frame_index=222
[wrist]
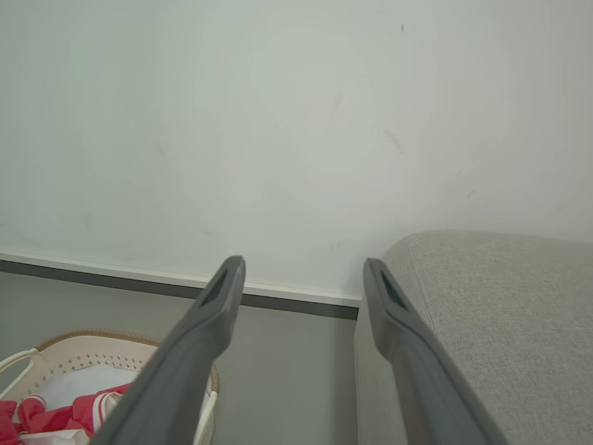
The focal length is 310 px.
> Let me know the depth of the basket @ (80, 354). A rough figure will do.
480 mm
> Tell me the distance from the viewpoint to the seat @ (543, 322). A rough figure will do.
257 mm
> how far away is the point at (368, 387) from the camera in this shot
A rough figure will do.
355 mm
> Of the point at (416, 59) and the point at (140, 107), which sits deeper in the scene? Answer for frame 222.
the point at (140, 107)
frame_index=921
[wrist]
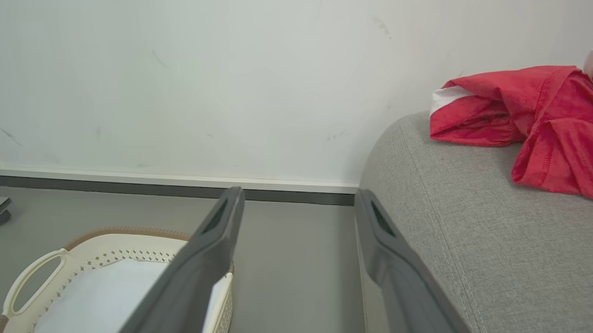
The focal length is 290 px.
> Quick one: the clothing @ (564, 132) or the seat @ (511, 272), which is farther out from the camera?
the clothing
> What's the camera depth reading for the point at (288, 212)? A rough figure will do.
730 mm
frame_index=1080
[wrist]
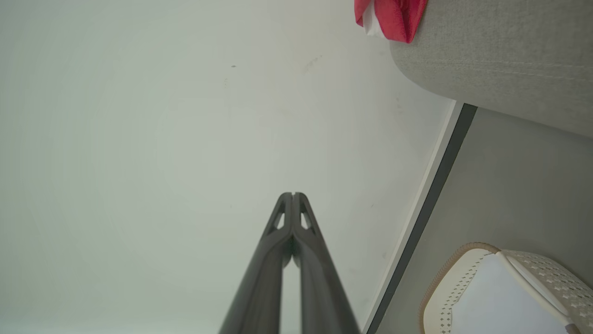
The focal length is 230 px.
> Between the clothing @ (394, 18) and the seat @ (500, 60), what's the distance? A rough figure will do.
132 mm
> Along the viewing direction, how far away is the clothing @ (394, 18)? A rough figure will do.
253 mm
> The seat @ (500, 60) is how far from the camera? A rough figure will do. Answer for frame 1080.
173 mm
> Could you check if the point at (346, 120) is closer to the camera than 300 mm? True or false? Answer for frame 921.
false
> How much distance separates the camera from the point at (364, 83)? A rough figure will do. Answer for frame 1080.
509 mm
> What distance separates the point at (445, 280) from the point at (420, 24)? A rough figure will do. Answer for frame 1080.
461 mm
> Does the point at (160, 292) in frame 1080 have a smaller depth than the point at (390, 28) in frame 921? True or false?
false
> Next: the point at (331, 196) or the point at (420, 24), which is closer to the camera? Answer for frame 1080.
the point at (420, 24)
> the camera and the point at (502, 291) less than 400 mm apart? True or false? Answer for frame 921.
true
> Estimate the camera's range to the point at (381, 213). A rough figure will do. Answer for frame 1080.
683 mm
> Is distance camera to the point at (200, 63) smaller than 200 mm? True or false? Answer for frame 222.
false
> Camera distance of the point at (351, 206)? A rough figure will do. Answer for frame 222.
592 mm
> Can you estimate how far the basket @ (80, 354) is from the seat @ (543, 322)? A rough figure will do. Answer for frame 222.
641 mm
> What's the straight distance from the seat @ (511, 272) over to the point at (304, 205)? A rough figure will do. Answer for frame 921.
568 mm
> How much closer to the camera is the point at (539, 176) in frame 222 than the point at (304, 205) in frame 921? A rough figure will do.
234 mm
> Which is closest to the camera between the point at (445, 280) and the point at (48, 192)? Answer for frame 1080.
the point at (445, 280)
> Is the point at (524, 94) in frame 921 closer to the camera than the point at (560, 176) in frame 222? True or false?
true
